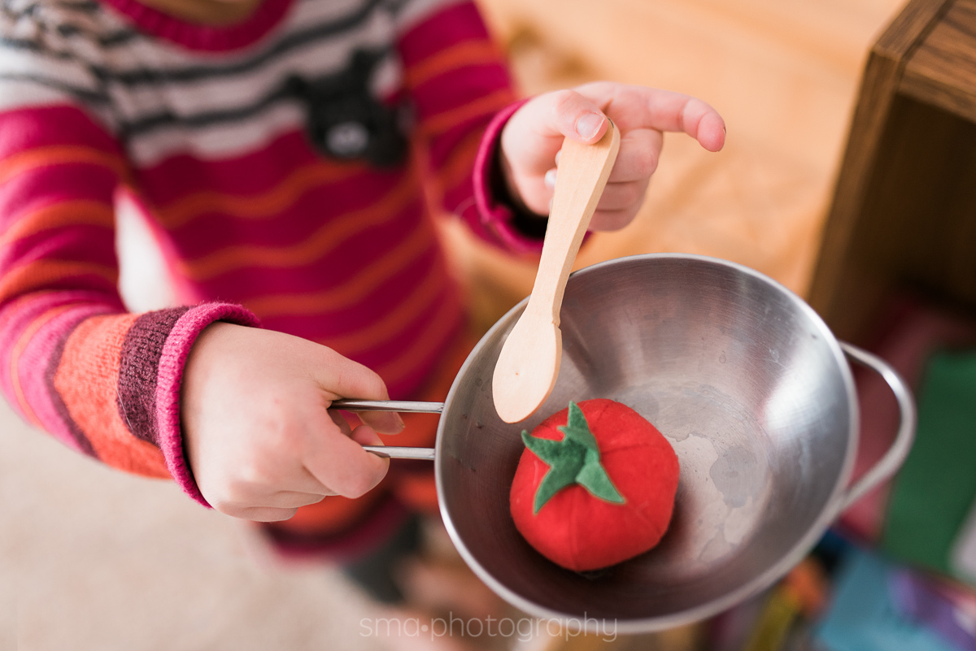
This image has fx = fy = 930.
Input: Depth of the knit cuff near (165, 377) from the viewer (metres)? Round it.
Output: 0.30 metres
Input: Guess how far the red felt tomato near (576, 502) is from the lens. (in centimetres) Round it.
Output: 31 centimetres
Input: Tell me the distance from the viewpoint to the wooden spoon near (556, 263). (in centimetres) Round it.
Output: 31 centimetres
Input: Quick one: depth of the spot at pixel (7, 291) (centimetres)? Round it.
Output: 35 centimetres
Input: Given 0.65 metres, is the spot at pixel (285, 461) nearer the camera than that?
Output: Yes
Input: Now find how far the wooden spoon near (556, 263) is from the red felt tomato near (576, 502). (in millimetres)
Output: 80 millimetres
